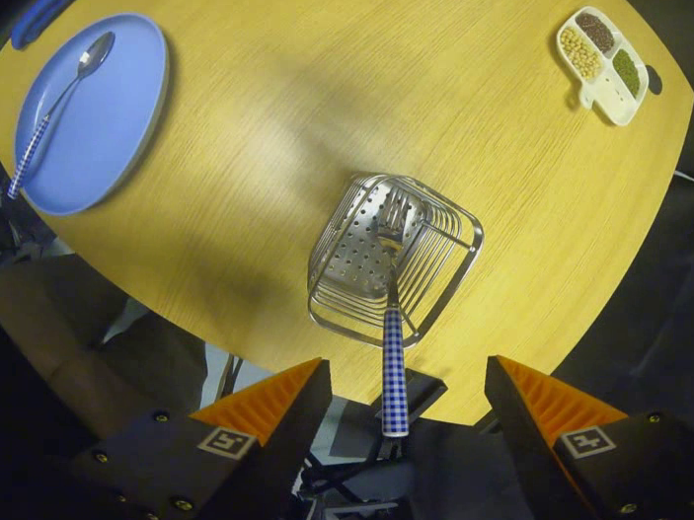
### From the camera, how far is the round wooden table at [328, 68] in centimeters? Digits only.
22.3

### From where the camera stands, is the blue-and-white checked handle at [394, 334] or pixel [480, 395] closer?
blue-and-white checked handle at [394, 334]

### the depth at pixel [621, 323] in centimeters? Digits only.
45.0

### Determine the distance from the round wooden table at [328, 68] to the blue-and-white checked handle at [394, 334]. Use centimeters. Digits only.
23.7

### Which is nearest the camera out of pixel [675, 348] and pixel [250, 271]?
pixel [250, 271]

### Which one is closer up, pixel [460, 188] or pixel [655, 242]?
pixel [460, 188]

### Estimate the camera's range to pixel [543, 86]. Use centimeters. Digits only.
23.6

